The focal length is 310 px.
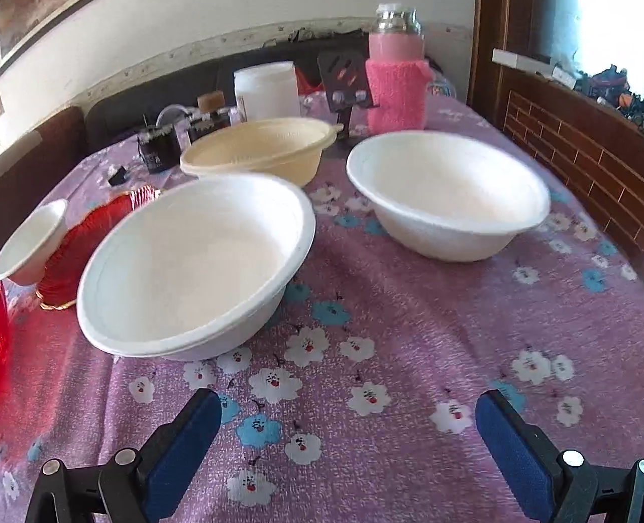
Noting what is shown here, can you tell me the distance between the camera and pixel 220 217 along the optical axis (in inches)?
8.18

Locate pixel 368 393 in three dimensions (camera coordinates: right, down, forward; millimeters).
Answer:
(23, 65, 142)

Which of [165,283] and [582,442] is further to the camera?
[165,283]

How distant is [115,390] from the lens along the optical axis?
0.490ft

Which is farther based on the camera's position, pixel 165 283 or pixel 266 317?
pixel 165 283

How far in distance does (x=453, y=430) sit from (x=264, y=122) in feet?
1.084

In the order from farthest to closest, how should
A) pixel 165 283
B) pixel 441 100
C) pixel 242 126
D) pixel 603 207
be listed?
pixel 603 207 > pixel 441 100 > pixel 242 126 > pixel 165 283

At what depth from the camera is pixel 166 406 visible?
0.468 ft

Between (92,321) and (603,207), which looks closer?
(92,321)

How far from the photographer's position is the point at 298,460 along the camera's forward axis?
0.120 meters

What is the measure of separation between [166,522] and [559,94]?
3.878 feet

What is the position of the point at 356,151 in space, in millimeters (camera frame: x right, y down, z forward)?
(25, -84, 224)

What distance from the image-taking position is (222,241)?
8.26 inches

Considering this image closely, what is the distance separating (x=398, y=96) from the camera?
32.7 cm

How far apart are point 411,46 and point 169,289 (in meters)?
0.351

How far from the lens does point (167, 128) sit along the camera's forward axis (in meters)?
0.373

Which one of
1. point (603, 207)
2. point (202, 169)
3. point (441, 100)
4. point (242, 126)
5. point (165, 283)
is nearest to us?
point (165, 283)

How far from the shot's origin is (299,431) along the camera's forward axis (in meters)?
0.131

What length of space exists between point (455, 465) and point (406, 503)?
1.14 inches

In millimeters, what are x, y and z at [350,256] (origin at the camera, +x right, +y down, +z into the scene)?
(20, -3, 214)

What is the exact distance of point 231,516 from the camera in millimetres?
98

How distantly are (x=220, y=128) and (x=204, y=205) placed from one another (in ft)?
0.631

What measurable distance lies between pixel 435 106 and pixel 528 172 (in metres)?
0.356
